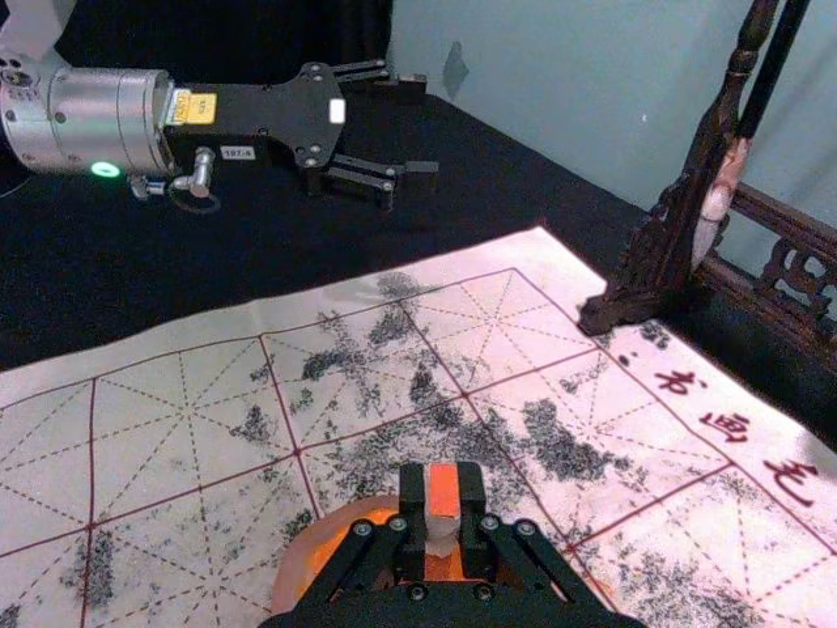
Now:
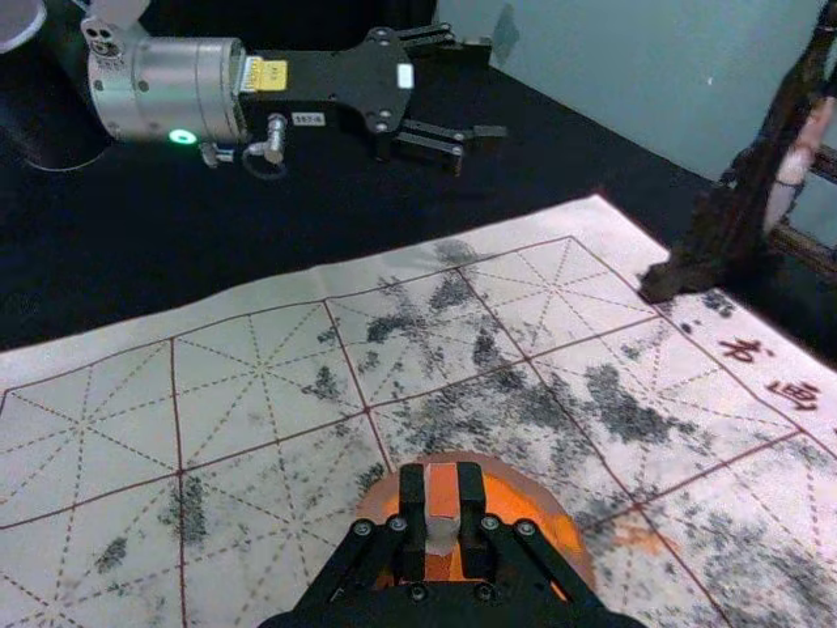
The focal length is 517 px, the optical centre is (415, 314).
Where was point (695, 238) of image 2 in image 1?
[629, 272]
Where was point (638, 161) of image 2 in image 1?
[581, 194]
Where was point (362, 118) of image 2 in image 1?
[292, 153]
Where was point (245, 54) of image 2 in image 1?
[173, 87]
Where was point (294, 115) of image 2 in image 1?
[223, 149]
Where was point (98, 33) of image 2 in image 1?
[8, 63]
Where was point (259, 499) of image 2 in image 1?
[175, 553]
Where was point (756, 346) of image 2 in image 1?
[690, 377]
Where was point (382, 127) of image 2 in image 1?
[311, 162]
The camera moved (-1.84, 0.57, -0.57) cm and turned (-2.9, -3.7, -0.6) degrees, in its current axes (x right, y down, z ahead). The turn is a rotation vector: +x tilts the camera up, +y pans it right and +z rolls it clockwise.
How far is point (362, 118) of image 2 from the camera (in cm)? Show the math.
In image 1: (292, 153)
Lens distortion: small
Corrected for the turn = (292, 153) rotated by (2.9, 3.7, 0.6) degrees = (327, 125)
Shift in x = 327 - 362 = -35 px
Pixels from centre = 327 - 415 = -88 px
Depth = (focal length · move right - pixels from centre · move ahead) / shift = (517 · (-1.84) - (-88) · (-0.57)) / (-35) = (-951.28 - 50.16) / (-35) = -1001.44 / (-35) = 28.6 cm
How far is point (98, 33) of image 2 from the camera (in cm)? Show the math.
In image 1: (8, 63)
Lens distortion: small
Corrected for the turn = (8, 63) rotated by (2.9, 3.7, 0.6) degrees = (53, 39)
Shift in x = 53 - 98 = -45 px
Pixels from centre = 53 - 415 = -362 px
Depth = (focal length · move right - pixels from centre · move ahead) / shift = (517 · (-1.84) - (-362) · (-0.57)) / (-45) = (-951.28 - 206.34) / (-45) = -1157.62 / (-45) = 25.7 cm
